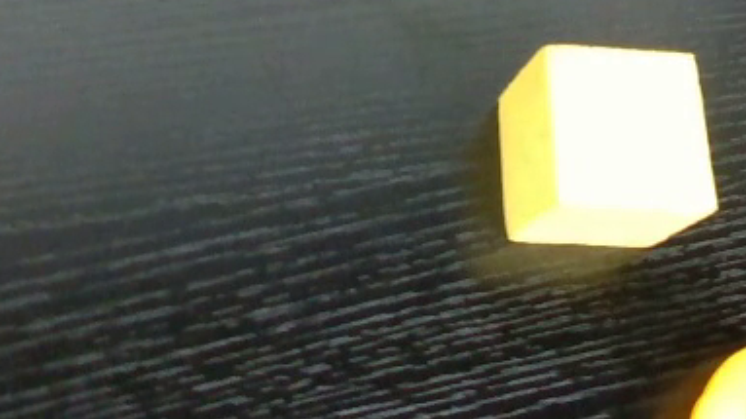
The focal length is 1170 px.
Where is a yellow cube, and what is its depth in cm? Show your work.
Pixel: (600, 121)
Opposite edges: (501, 146), (708, 146)
Span in the image = 708 − 501 = 207 px
Real span ≈ 4.9 cm
Depth = focal length × real span / span in the image = 1170 × 4.9 / 207 = 27.7 cm
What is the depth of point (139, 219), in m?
0.265
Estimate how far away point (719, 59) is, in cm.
31.6
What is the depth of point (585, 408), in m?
0.268
